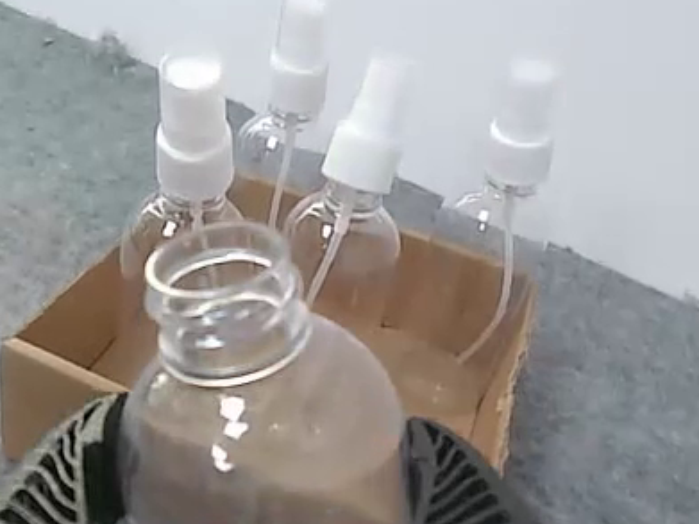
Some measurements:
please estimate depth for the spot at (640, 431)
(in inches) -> ~16.6in
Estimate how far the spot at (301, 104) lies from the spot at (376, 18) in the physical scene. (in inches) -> ~10.0in
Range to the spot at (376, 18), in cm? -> ~56.3cm
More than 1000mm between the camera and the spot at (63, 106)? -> no
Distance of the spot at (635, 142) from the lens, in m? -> ~0.523m
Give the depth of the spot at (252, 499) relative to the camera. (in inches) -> ~4.5in
